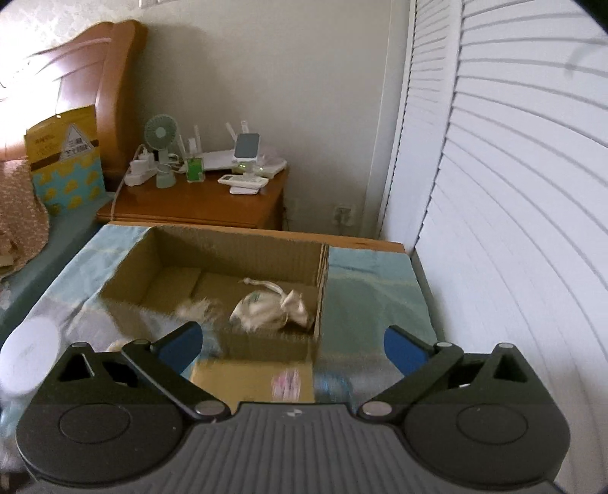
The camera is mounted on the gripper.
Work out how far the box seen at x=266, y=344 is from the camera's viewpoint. 23.1 centimetres
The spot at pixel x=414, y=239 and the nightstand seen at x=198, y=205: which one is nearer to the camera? The spot at pixel x=414, y=239
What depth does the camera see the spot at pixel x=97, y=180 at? 73.4 centimetres
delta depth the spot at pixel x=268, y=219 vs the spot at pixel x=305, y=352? 46.8 centimetres
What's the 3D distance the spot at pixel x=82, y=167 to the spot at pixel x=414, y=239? 92.6 centimetres
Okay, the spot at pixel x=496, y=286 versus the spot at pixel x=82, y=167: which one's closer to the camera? The spot at pixel x=496, y=286
